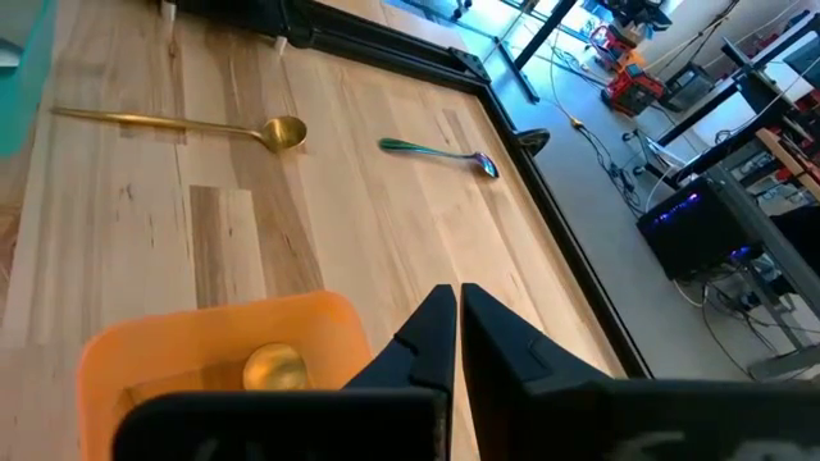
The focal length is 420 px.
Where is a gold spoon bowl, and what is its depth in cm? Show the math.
Location: (274, 369)
Edge pixels: (245, 366), (305, 366)
Apparent size = 305 - 245 = 60 px
Physical size: about 3.7 cm
Depth = focal length * physical size / apparent size = 420 * 3.7 / 60 = 25.9 cm
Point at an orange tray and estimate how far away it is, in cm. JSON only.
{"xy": [128, 359], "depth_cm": 22.7}
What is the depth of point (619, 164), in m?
3.234
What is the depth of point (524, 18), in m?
3.675
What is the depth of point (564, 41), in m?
4.109
